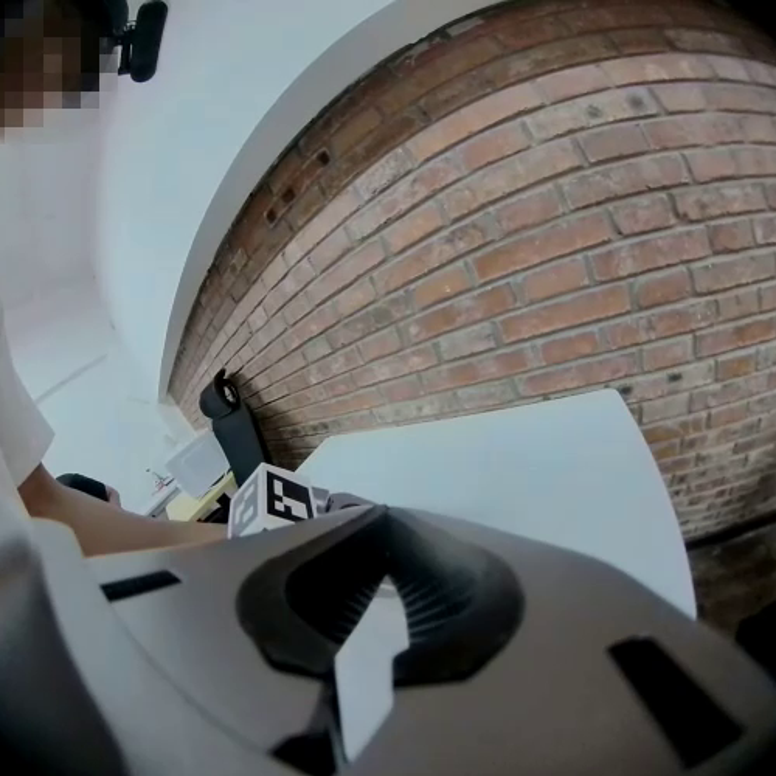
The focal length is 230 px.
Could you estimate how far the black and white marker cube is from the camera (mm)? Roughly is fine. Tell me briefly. It's about 179 millimeters away.
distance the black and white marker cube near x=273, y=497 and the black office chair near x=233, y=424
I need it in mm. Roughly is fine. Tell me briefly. Estimated: 828 millimeters.
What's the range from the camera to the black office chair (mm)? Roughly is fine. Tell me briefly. Roughly 806 millimeters.
